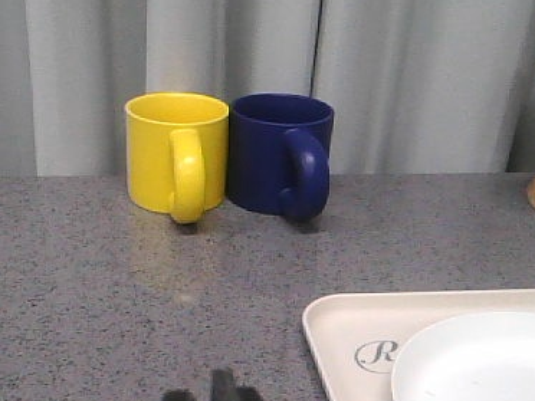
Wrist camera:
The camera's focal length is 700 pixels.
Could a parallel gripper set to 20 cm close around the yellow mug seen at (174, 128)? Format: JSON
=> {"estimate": true}
